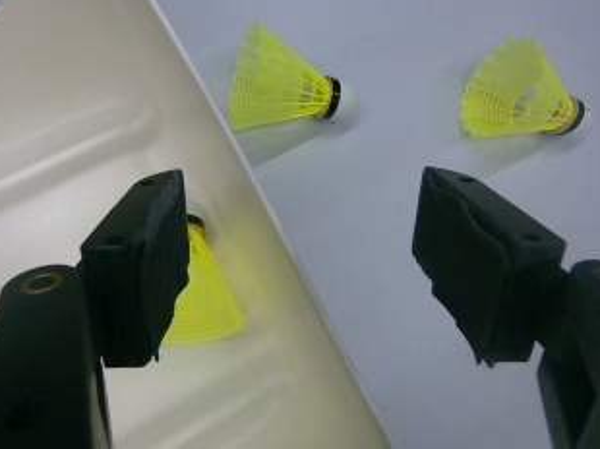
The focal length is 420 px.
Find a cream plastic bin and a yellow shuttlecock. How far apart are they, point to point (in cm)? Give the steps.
Cream plastic bin: pixel (43, 105), depth ≈ 26.0 cm
Yellow shuttlecock: pixel (517, 101), depth ≈ 28.2 cm
Gap in the image plane ≈ 30.9 cm
Depth gap = 28.2 - 26.0 = 2.2 cm
Distance = sqrt(gap in the image plane^2 + depth gap^2) = sqrt(30.9^2 + 2.2^2) = 31.0 cm
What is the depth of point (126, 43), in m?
0.249
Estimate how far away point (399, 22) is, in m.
0.315
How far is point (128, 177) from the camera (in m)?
0.267
